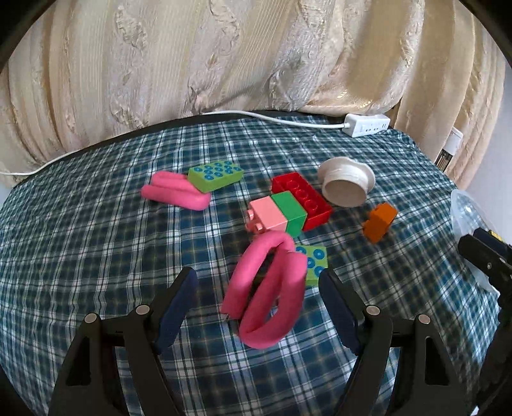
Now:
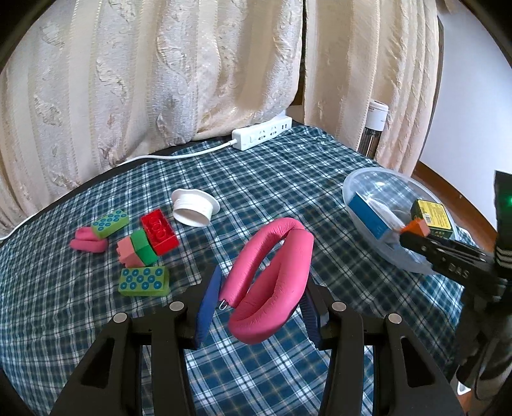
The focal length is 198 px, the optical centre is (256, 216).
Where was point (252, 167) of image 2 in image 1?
[369, 158]
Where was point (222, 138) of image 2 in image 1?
[327, 118]
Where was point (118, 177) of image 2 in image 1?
[206, 125]
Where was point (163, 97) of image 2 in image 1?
[291, 53]
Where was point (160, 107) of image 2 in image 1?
[283, 63]
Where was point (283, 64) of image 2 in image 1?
[406, 68]
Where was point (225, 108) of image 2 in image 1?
[335, 89]
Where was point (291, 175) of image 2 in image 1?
[404, 177]
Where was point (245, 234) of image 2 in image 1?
hidden
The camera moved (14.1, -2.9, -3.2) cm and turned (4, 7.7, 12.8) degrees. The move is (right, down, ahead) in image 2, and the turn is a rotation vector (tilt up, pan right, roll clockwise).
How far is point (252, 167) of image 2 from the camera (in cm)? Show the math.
Same point in image 1: (369, 158)
Lens distortion: too large to triangulate
Depth ~ 36.3 cm
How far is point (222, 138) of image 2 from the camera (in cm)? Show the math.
Same point in image 1: (327, 118)
Lens distortion: too large to triangulate
Depth ~ 45.5 cm
